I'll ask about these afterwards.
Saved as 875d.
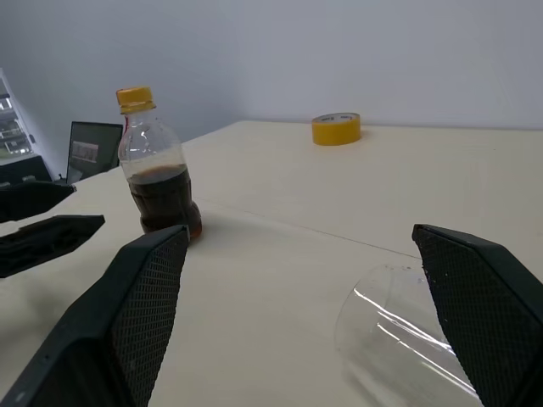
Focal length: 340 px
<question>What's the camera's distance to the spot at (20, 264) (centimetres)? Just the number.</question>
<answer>23.8</answer>
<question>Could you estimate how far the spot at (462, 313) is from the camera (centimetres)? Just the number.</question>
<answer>7.7</answer>
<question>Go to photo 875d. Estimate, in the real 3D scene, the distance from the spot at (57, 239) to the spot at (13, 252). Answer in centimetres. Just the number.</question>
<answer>2.7</answer>
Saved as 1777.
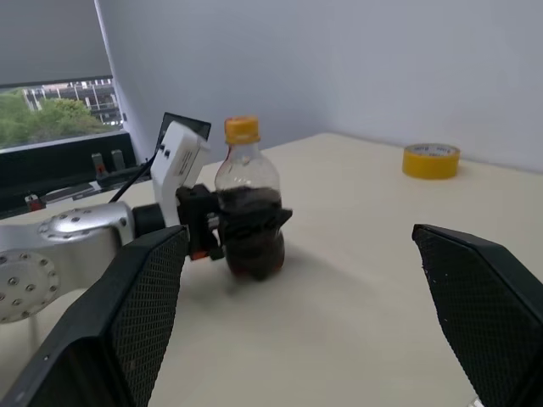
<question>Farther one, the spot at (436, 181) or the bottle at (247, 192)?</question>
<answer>spot at (436, 181)</answer>
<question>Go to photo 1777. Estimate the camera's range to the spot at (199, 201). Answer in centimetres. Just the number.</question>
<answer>29.2</answer>
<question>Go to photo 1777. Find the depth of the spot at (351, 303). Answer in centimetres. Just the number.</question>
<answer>29.9</answer>
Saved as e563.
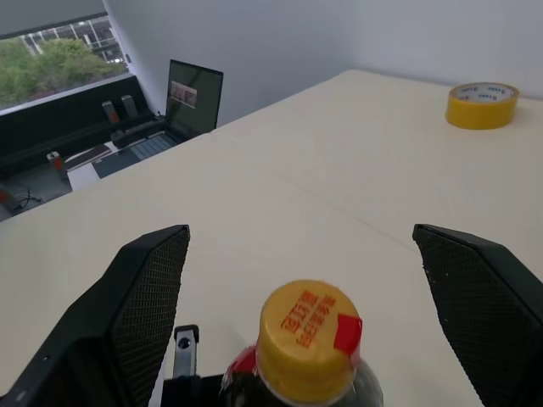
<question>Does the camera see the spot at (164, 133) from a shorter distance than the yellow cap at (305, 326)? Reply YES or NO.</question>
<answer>NO.</answer>
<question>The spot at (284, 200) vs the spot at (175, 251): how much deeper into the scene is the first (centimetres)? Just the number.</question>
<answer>34.1</answer>
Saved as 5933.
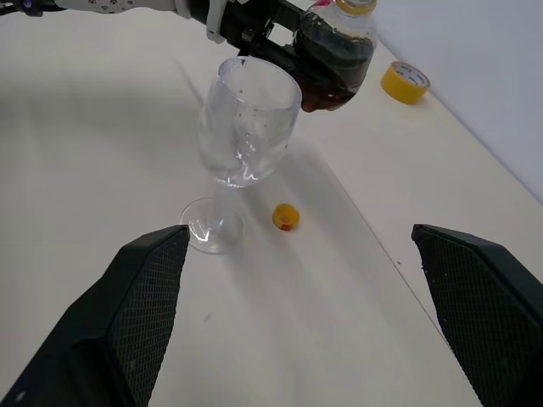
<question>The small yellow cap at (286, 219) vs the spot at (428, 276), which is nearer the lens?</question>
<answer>spot at (428, 276)</answer>
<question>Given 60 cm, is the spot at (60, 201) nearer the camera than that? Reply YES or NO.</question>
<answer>YES.</answer>
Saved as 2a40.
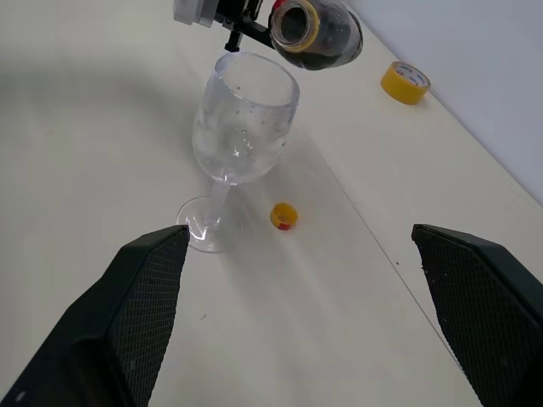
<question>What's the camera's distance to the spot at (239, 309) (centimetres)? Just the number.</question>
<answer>30.2</answer>
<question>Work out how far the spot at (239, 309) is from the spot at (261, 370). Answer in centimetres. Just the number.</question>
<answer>5.3</answer>
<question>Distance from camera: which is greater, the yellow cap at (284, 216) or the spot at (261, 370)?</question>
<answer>yellow cap at (284, 216)</answer>
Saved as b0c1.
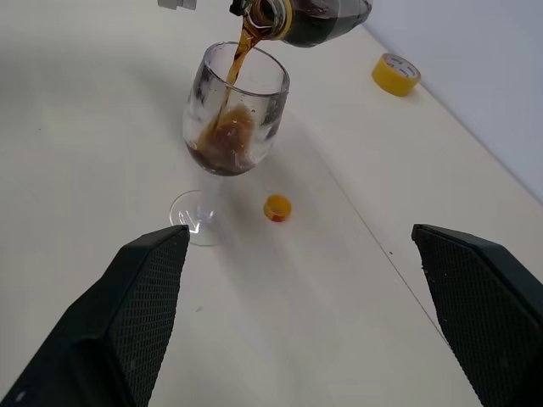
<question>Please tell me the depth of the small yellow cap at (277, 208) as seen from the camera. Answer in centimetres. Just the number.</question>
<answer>37.1</answer>
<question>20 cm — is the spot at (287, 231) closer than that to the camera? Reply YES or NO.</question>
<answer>NO.</answer>
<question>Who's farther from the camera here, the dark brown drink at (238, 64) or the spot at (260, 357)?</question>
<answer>spot at (260, 357)</answer>
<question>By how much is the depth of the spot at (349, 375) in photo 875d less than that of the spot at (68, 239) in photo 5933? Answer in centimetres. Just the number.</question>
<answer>10.7</answer>
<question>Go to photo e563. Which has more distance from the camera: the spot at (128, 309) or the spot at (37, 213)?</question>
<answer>spot at (37, 213)</answer>
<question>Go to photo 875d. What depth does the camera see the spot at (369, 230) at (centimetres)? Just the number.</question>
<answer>32.5</answer>
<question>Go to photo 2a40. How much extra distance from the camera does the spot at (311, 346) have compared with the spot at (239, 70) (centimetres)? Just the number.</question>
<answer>6.1</answer>
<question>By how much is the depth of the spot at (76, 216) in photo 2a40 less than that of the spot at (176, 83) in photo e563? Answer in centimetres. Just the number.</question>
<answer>64.0</answer>
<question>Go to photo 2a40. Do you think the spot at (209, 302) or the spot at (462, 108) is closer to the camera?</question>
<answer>spot at (209, 302)</answer>
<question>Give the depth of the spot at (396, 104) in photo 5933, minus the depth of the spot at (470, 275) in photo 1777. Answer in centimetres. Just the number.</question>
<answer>57.3</answer>
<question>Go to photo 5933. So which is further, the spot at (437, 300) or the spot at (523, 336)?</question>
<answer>spot at (437, 300)</answer>
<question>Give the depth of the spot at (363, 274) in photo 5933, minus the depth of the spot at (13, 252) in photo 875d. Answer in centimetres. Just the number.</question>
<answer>14.2</answer>
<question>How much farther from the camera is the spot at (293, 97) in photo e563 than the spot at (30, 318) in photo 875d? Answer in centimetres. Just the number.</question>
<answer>47.9</answer>
